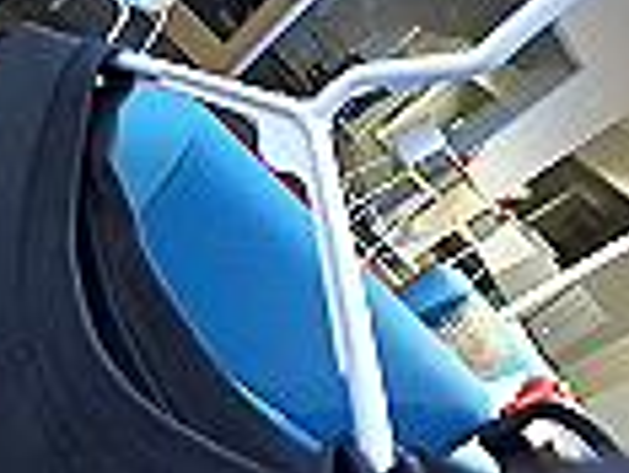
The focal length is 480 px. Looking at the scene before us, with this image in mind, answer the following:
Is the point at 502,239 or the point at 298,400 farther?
the point at 502,239

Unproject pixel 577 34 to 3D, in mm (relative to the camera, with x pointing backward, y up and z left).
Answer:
(-3751, 1483, -1927)

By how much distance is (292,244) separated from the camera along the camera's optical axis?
86.3 cm

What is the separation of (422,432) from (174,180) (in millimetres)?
724

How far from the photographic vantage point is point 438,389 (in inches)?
40.21

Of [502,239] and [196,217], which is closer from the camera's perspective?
[196,217]

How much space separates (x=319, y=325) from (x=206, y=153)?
1.266ft

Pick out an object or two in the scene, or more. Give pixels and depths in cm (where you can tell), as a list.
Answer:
- sofa (217, 239): 83.3 cm
- hanger (341, 255)

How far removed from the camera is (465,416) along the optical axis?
105.5 centimetres

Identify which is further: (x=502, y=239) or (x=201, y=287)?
(x=502, y=239)

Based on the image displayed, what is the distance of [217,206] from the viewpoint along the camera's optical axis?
2.659 feet

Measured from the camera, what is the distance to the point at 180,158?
0.77 metres

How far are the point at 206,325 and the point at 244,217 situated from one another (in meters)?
0.23

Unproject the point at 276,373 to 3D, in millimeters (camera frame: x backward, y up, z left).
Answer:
(-961, -277, 77)

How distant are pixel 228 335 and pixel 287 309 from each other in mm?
126

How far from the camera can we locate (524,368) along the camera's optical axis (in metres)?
2.11

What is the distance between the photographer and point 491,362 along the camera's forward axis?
6.503 feet

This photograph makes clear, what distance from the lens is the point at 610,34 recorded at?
376.7 cm
